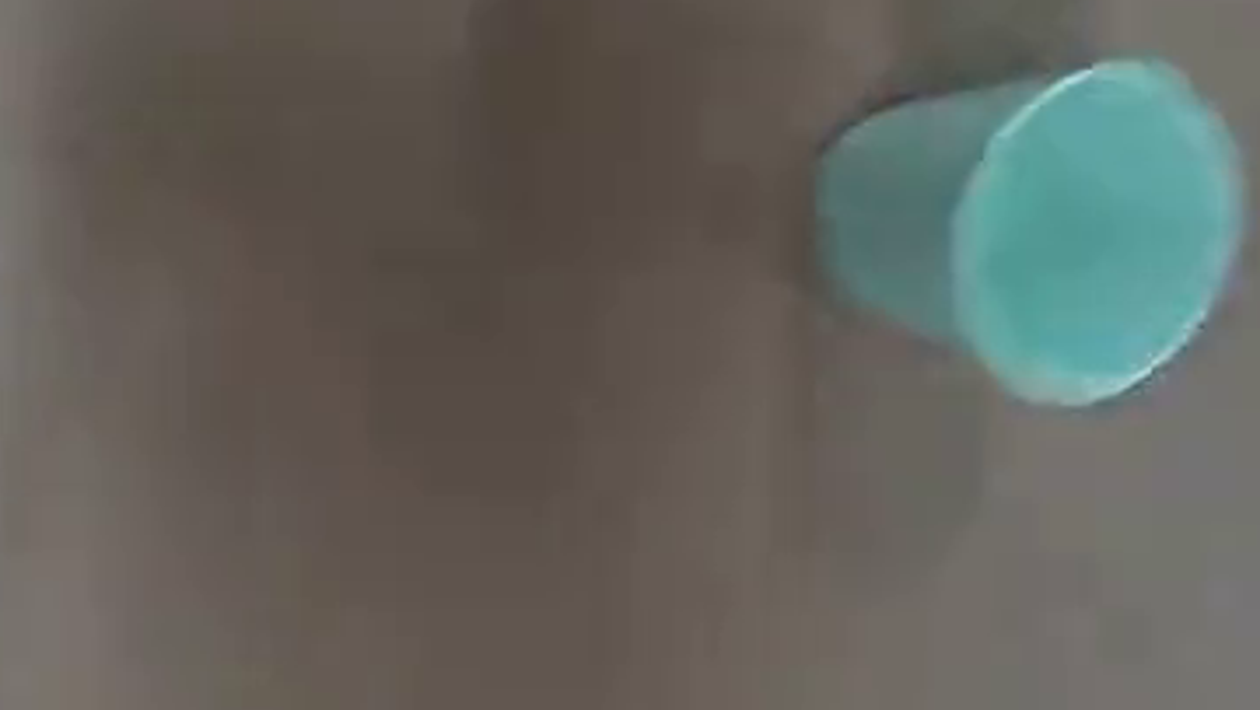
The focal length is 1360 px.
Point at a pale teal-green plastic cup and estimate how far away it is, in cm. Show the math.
Position in the image: (1041, 225)
Edges: (835, 285), (1240, 205)
Apparent span = sqrt((1240 - 835)**2 + (285 - 205)**2) = 413 px
True span ~ 9.9 cm
Depth = focal length * true span / apparent span = 1360 * 9.9 / 413 = 32.6 cm
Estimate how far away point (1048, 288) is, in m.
0.341
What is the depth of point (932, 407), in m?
0.406
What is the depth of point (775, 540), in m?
0.399
